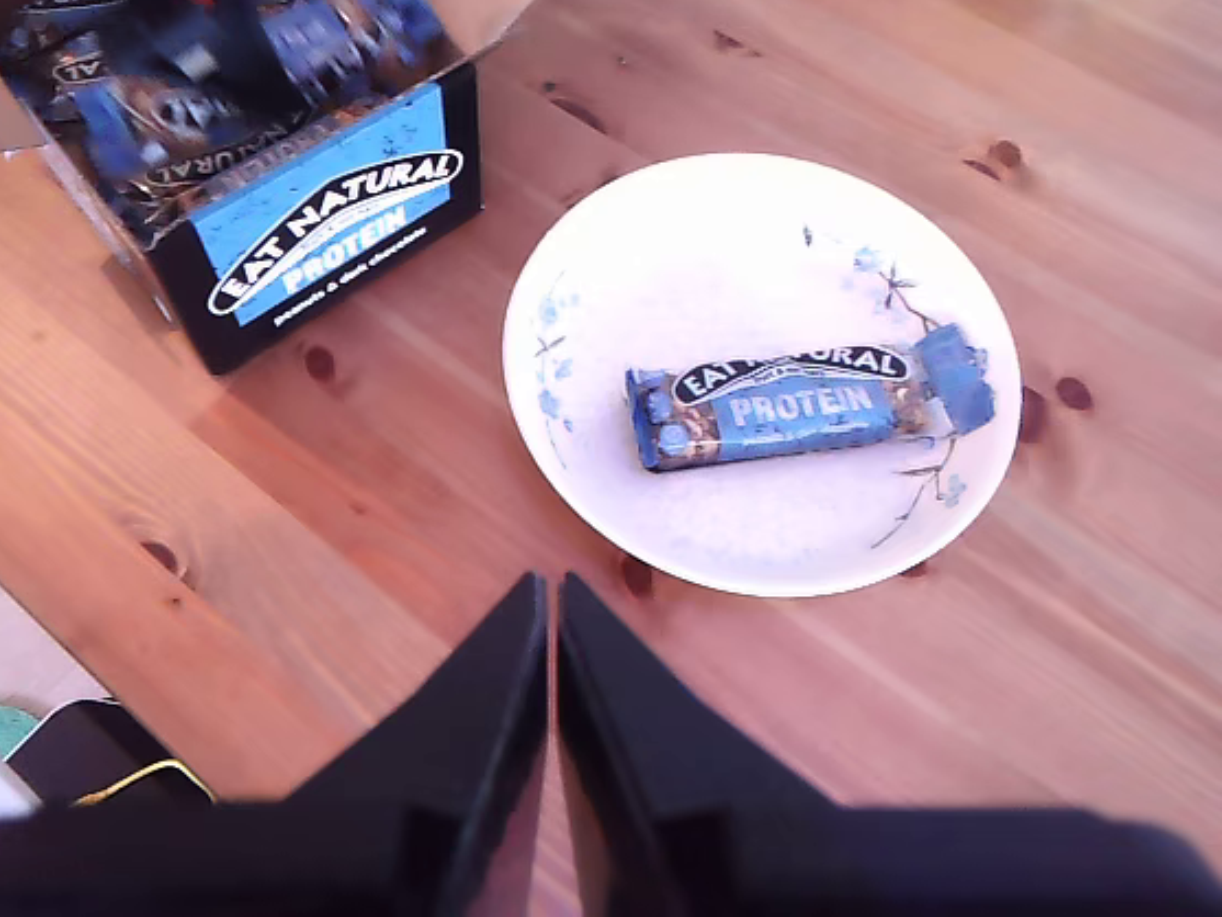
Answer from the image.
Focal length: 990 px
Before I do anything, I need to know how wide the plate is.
19.3 centimeters
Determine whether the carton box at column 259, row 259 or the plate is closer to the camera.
the carton box
